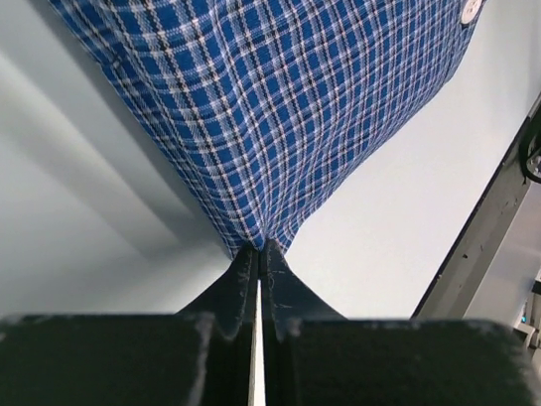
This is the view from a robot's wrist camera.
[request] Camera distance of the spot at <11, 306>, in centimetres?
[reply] 10.4 cm
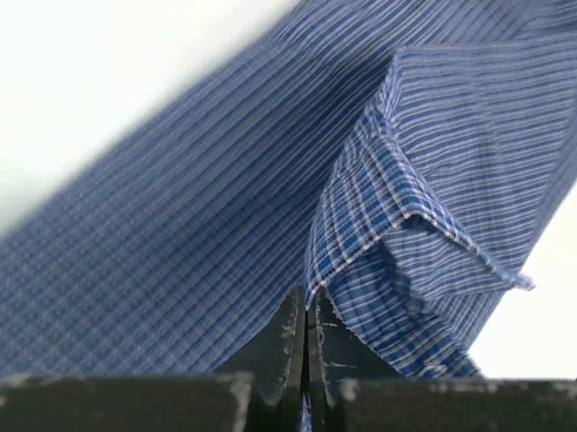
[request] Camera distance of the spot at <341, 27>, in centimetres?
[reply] 29.2 cm
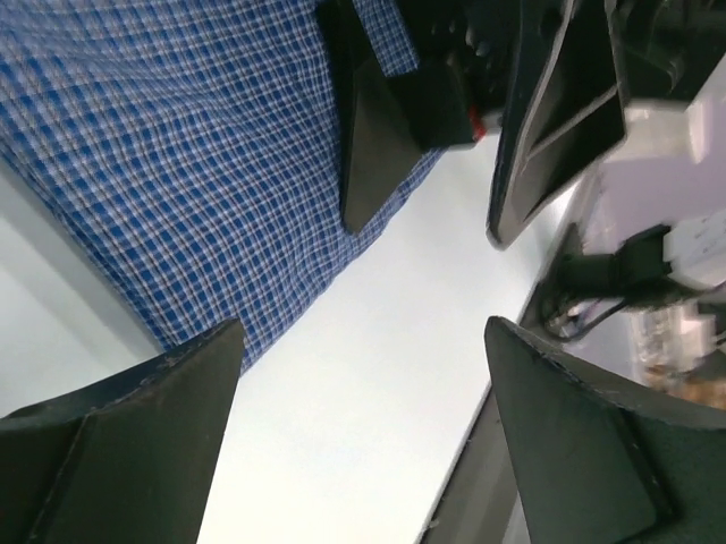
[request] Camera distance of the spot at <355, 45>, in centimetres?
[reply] 22.7 cm
